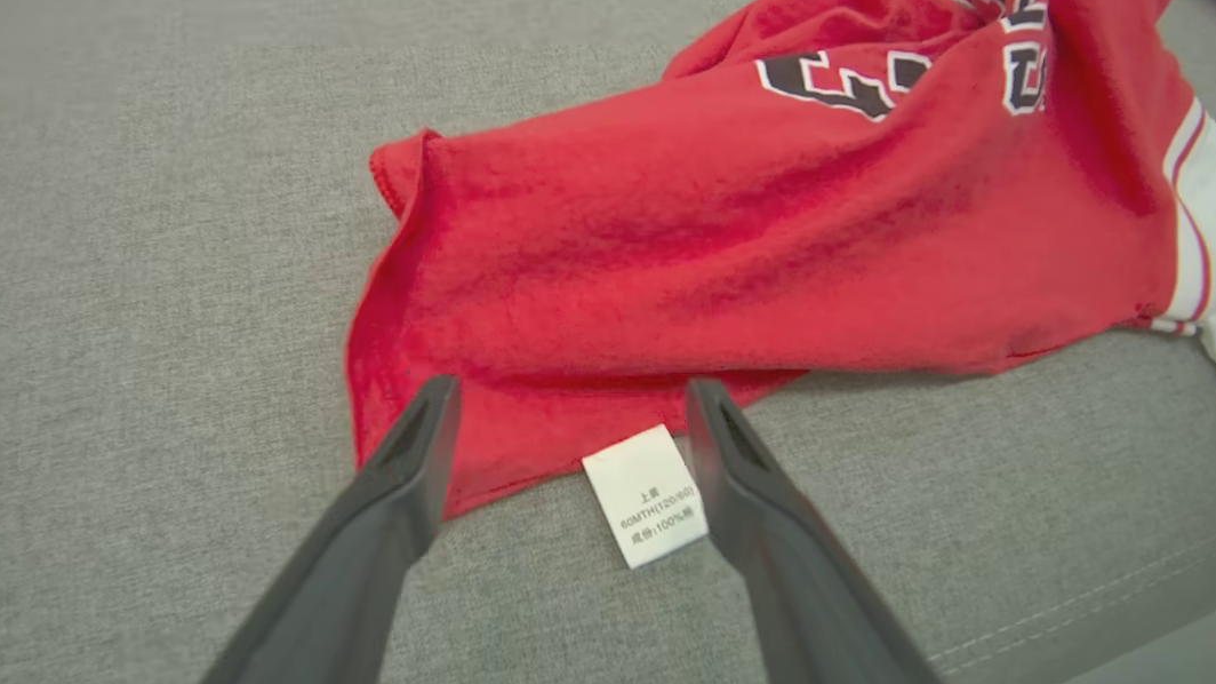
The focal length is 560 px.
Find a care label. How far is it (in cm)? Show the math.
Position in the image: (644, 509)
Edge pixels: (624, 441), (673, 552)
Size in pixels = √((673 - 624)² + (552 - 441)²) = 121 px
Real size ≈ 3.2 cm
Distance from the camera = focal length × real size / size in pixels = 560 × 3.2 / 121 = 14.8 cm
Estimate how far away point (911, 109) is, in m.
0.170
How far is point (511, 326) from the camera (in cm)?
15.7
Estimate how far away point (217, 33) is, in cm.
24.8
